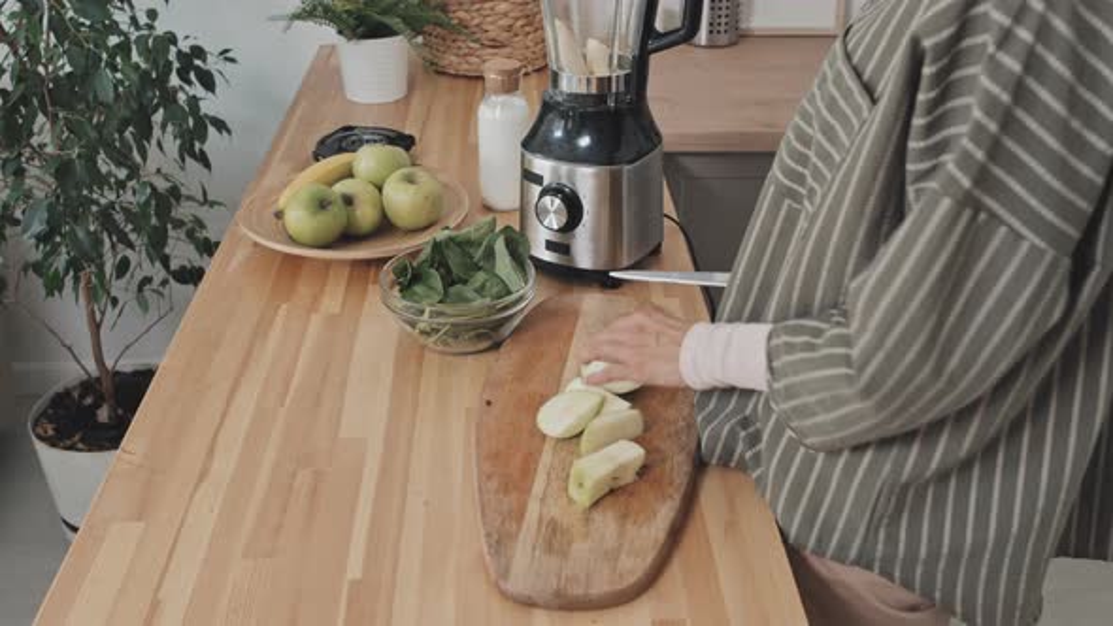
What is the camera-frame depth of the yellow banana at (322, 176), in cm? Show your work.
Edges: (279, 196), (355, 157)
Real size across the view: about 11.4 cm
Apparent size = sqrt((355 - 279)^2 + (196 - 157)^2) = 85 px
Focal length: about 1150 px
Depth = focal length * real size / apparent size = 1150 * 11.4 / 85 = 154.2 cm
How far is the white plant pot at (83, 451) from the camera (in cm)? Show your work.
Edges: (152, 364), (68, 537)
Real size across the view: about 37.1 cm
Apparent size = sqrt((152 - 68)^2 + (537 - 364)^2) = 192 px
Depth = focal length * real size / apparent size = 1150 * 37.1 / 192 = 222.2 cm
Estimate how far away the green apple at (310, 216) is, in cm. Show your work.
Edges: (281, 216), (347, 216)
Real size across the view: about 8.3 cm
Apparent size = 347 - 281 = 66 px
Depth = focal length * real size / apparent size = 1150 * 8.3 / 66 = 144.6 cm
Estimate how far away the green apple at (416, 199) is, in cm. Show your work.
Edges: (413, 166), (413, 231)
Real size across the view: about 8.4 cm
Apparent size = 231 - 166 = 65 px
Depth = focal length * real size / apparent size = 1150 * 8.4 / 65 = 148.6 cm
